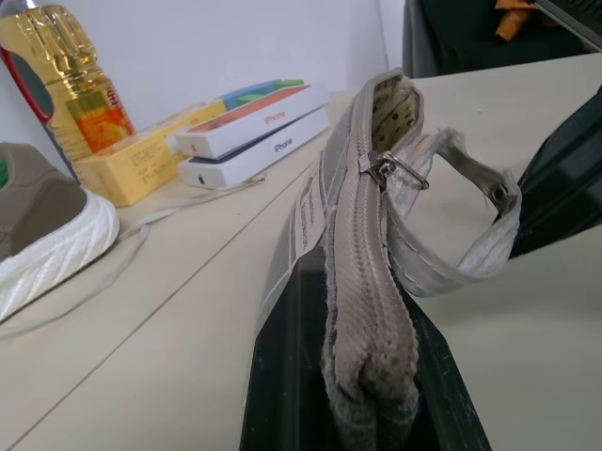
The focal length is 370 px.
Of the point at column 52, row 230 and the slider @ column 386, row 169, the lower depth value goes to the slider @ column 386, row 169.
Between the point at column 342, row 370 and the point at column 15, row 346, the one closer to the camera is the point at column 342, row 370.
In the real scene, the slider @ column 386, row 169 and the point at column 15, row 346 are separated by 28.3 cm, point to point.
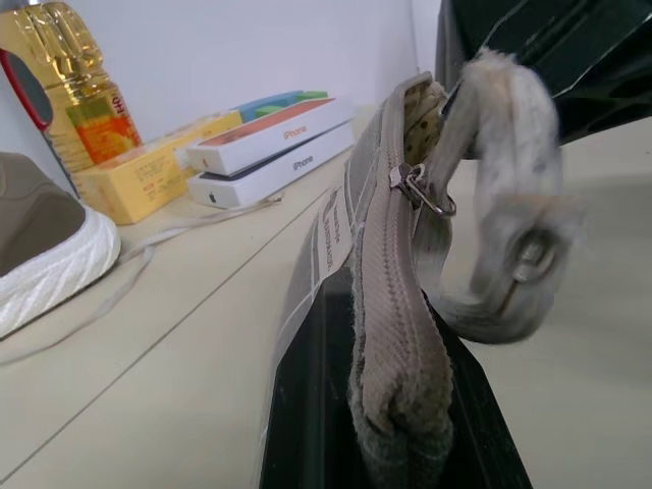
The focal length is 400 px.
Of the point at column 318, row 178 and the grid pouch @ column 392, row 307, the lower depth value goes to the grid pouch @ column 392, row 307.
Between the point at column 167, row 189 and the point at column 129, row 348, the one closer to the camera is the point at column 129, row 348.
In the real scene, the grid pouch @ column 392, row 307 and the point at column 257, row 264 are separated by 23.5 cm, point to point.
